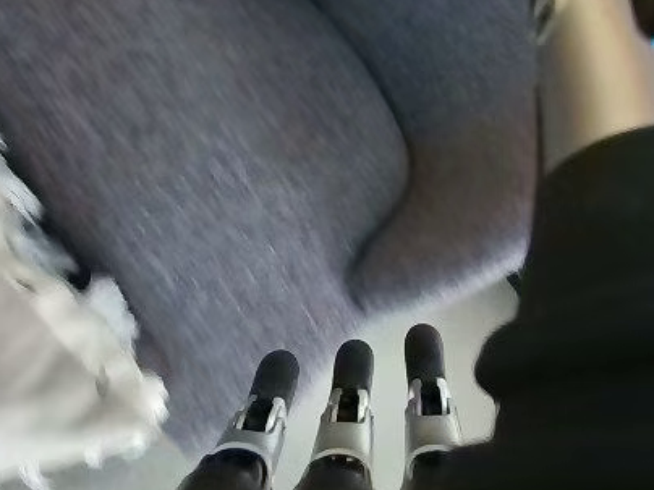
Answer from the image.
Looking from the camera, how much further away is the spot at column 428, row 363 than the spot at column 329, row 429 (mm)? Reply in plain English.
It's 28mm farther away.
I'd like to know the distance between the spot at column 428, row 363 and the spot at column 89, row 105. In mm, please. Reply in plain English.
The distance is about 387mm.
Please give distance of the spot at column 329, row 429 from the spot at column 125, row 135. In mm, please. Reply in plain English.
It's about 381mm.
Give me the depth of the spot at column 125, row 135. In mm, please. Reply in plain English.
Estimated at 438mm.
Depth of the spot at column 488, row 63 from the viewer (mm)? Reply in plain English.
About 749mm from the camera.
